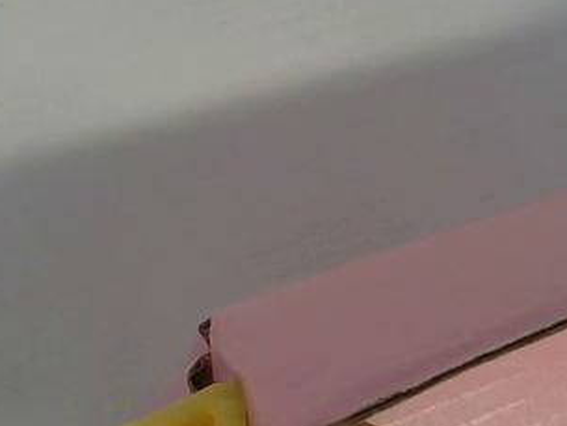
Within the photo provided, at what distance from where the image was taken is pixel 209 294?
8.34 inches

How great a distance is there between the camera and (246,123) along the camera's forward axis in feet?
0.76

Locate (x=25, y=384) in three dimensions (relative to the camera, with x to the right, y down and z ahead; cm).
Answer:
(-6.8, 4.5, 19.1)

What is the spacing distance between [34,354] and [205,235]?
0.06 m

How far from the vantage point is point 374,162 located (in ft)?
0.79

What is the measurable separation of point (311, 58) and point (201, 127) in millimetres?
48

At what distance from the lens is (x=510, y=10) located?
27.8 cm

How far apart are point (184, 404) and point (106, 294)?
0.12 m

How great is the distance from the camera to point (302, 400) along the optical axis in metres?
0.08

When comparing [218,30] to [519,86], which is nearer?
[218,30]

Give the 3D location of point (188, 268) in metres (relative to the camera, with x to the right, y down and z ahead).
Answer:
(-0.028, 0.016, 0.213)

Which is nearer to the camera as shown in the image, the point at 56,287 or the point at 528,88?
the point at 56,287

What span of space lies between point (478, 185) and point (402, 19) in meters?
0.07

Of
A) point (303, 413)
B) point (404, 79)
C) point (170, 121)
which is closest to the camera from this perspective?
point (303, 413)

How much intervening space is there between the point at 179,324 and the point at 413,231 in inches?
3.17

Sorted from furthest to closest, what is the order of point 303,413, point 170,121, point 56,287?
point 170,121
point 56,287
point 303,413

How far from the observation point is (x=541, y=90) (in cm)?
26.8

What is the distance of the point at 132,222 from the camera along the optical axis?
0.698ft

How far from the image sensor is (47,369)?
194 millimetres

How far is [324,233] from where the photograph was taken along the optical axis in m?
0.23

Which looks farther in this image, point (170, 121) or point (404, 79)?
point (404, 79)

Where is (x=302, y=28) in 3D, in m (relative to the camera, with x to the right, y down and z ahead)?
(0.006, -0.064, 0.250)

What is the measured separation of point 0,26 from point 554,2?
20.7cm
